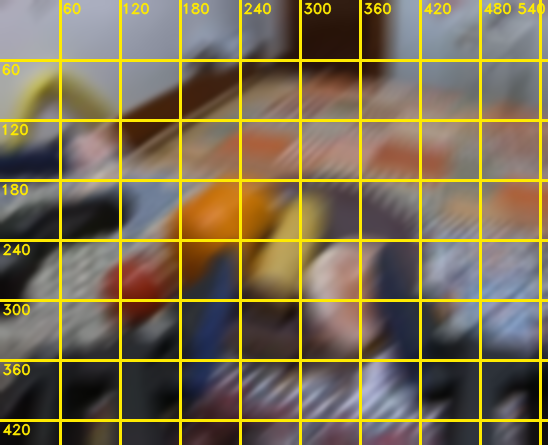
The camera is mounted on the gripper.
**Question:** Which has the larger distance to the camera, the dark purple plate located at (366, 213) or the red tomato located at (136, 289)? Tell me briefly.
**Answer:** the dark purple plate

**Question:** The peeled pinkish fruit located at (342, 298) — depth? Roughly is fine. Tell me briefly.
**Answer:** About 21 cm from the camera.

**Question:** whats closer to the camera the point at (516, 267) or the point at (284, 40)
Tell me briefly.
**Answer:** The point at (516, 267) is closest.

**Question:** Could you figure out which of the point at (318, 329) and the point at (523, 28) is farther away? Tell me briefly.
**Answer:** That would be the point at (523, 28).

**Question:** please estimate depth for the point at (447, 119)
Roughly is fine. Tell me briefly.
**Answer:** Roughly 99 cm.

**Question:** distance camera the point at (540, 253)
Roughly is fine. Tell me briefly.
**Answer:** That's 27 cm.

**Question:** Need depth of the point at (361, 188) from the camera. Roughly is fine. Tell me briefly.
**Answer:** The point at (361, 188) sits about 33 cm away.

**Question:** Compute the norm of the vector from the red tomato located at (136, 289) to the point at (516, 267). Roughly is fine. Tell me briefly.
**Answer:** My estimate is 30 cm.

